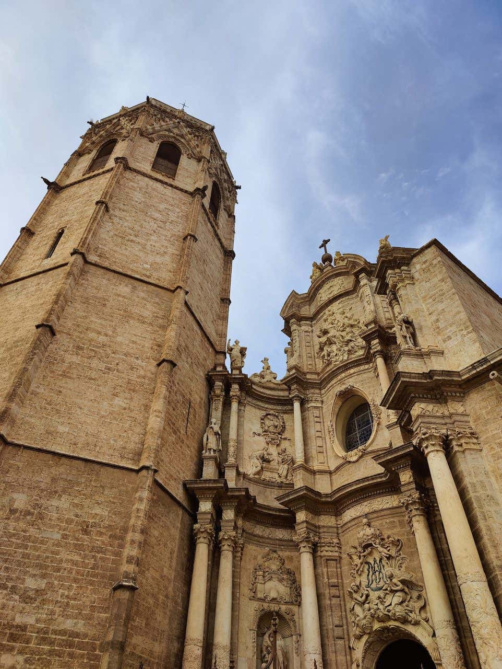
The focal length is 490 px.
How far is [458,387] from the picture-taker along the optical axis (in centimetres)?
944

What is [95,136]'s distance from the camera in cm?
2227

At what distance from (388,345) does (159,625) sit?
9246 mm

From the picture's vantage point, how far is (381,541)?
11102 millimetres

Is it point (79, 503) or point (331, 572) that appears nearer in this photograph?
point (79, 503)

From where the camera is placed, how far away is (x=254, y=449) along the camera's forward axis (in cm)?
1465

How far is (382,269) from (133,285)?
7292 mm

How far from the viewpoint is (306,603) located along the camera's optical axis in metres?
11.1

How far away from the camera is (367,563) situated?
11.2 m

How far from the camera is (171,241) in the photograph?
1714 cm

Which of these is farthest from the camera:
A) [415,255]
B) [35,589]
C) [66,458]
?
[415,255]

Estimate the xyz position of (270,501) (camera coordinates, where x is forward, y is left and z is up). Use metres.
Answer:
(13.63, -0.53, -4.66)

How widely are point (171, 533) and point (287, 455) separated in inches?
183

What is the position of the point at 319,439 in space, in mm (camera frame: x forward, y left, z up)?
(14531, -2043, -3115)

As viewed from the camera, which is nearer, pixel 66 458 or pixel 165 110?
pixel 66 458

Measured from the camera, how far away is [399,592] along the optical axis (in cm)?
1016

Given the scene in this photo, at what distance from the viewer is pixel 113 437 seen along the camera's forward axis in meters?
11.2

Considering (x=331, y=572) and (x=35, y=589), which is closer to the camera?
(x=35, y=589)

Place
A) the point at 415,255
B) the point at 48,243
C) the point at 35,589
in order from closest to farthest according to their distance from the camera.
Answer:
the point at 35,589
the point at 415,255
the point at 48,243

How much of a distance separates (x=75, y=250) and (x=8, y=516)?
771 cm

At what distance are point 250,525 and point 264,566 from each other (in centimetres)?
109

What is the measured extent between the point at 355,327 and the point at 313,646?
9014 mm

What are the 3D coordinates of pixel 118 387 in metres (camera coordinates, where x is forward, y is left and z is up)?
(12.16, 3.29, -1.32)
